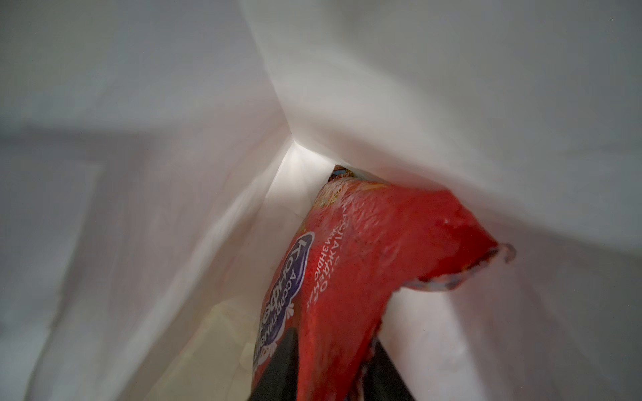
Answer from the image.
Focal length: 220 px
foreground pick, the surface at (x=288, y=378) vs the surface at (x=244, y=389) - The surface at (x=288, y=378).
the surface at (x=266, y=343)-the surface at (x=292, y=379) closer to camera - The surface at (x=292, y=379).
estimated depth of the surface at (x=364, y=379) - 6.8 cm.
spatial distance the surface at (x=244, y=389) to the surface at (x=357, y=376) - 22.2 cm.
distance from camera to the surface at (x=264, y=372) - 7.0 cm.
the surface at (x=357, y=376) depth (from camera) - 6.9 cm.
